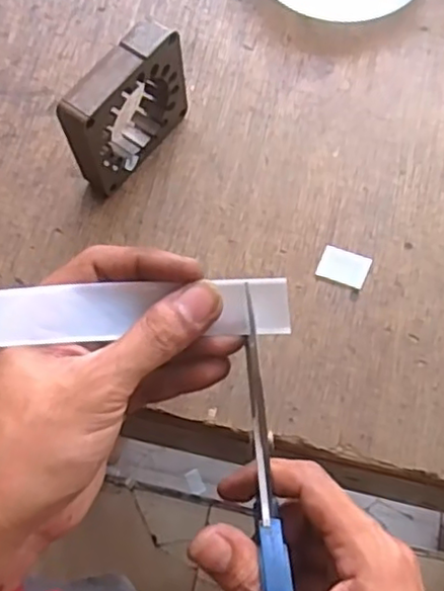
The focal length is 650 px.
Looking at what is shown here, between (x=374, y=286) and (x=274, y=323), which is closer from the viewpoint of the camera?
(x=274, y=323)

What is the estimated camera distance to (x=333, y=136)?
0.387 metres

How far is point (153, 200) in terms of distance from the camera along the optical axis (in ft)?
1.231

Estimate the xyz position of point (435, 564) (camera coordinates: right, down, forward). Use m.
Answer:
(0.240, 0.301, 0.760)

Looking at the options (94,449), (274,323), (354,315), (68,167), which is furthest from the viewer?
(68,167)

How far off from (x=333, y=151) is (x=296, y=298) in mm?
96

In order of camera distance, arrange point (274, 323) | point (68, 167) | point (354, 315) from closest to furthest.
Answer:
point (274, 323) < point (354, 315) < point (68, 167)

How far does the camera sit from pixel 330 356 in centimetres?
34.1

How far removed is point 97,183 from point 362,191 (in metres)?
0.150

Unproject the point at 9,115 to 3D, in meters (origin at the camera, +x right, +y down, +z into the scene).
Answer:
(-0.132, -0.112, 0.397)

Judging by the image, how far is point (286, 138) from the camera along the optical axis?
0.388 meters

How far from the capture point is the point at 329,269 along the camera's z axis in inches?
13.96

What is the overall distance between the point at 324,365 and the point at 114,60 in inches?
7.37

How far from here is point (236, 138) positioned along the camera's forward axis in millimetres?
388

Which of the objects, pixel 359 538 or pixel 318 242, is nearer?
pixel 359 538

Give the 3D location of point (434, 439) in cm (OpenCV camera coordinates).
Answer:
(10.3, 6.9, 32.4)

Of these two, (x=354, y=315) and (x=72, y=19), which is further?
(x=72, y=19)

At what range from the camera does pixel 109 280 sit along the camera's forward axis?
0.287 metres

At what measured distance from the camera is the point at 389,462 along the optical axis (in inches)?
12.66

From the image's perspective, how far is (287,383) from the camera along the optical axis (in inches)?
13.26

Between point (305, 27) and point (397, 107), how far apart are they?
8.2 centimetres

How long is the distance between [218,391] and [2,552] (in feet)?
0.412

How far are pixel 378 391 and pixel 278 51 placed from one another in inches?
8.68
